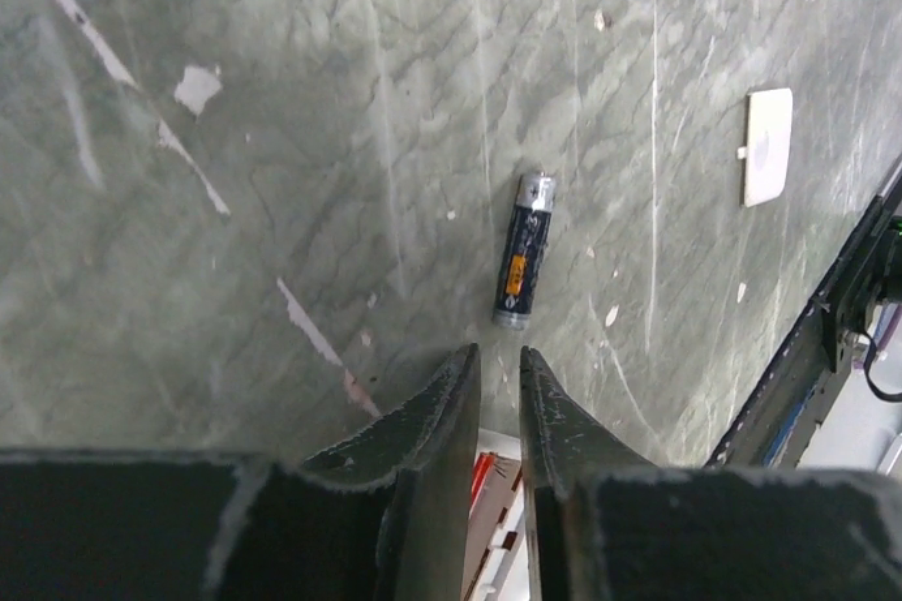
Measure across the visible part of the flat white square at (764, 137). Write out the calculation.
Real size ≈ 4.9 cm
Endpoints: (758, 204), (770, 88)
Apparent size = √((770 − 758)² + (204 − 88)²) = 117 px
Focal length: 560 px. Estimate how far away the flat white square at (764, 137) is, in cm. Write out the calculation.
Depth = focal length × real size ÷ apparent size = 560 × 4.9 ÷ 117 = 23.5 cm
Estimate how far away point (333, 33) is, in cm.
10.9
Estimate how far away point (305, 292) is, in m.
0.117
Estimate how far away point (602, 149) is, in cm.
17.5
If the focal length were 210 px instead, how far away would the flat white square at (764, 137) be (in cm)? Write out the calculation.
Depth = focal length × real size ÷ apparent size = 210 × 4.9 ÷ 117 = 8.8 cm
